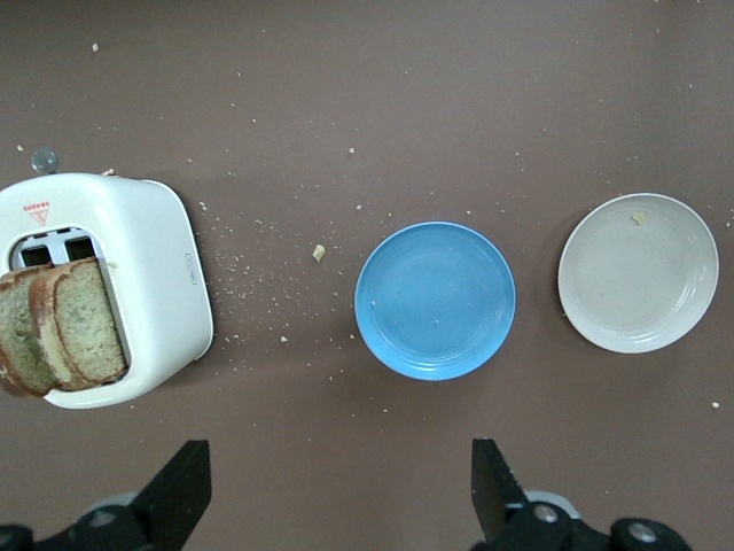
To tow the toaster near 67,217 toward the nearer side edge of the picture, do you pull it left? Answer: yes
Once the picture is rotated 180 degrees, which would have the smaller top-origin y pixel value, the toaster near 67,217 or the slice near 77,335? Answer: the slice
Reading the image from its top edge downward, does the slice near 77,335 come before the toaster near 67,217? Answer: no
